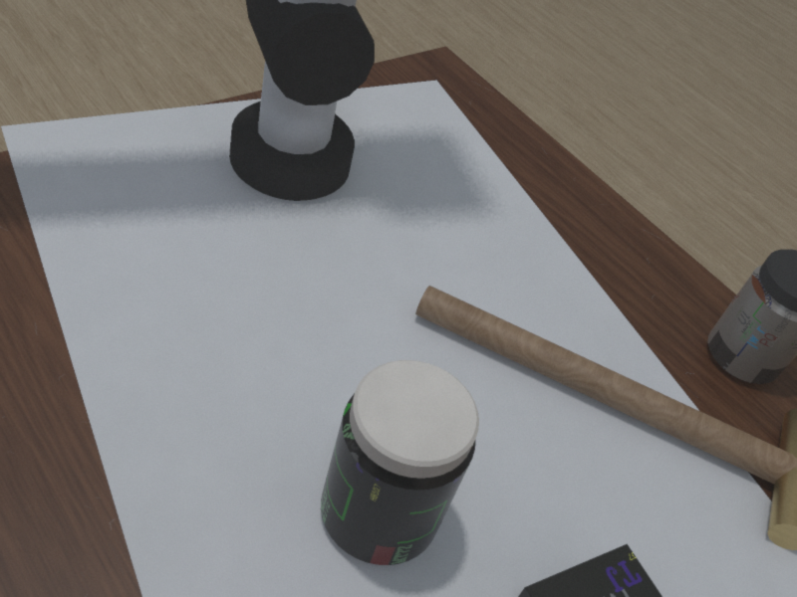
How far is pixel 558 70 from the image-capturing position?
8.123ft

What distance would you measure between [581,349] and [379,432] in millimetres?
276

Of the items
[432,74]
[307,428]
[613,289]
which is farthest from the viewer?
[432,74]

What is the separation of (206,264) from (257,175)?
95 mm

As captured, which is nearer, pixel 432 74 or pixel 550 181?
pixel 550 181

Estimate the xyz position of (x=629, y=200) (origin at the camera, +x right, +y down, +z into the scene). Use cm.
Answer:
(56.2, -23.9, 211.9)

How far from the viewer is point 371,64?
0.654 meters

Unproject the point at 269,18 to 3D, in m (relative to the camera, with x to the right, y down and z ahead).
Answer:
(-0.094, -0.203, 0.630)

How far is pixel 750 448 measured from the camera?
2.005 ft

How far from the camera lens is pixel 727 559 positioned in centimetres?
57.4

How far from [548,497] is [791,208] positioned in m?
1.928

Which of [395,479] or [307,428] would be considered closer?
[395,479]

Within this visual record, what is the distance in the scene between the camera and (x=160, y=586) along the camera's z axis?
1.596ft

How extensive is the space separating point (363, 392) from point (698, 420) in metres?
0.281

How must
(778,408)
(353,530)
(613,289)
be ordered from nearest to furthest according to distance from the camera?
(353,530), (778,408), (613,289)

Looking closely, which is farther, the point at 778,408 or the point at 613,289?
the point at 613,289

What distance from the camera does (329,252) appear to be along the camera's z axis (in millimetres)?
694

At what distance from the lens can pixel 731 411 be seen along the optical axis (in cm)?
66.6

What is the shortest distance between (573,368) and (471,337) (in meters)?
0.077

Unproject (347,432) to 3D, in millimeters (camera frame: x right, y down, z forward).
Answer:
(-28, 72, 467)

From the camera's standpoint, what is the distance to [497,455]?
593 millimetres

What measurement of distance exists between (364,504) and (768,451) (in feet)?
1.019

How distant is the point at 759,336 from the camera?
25.67 inches
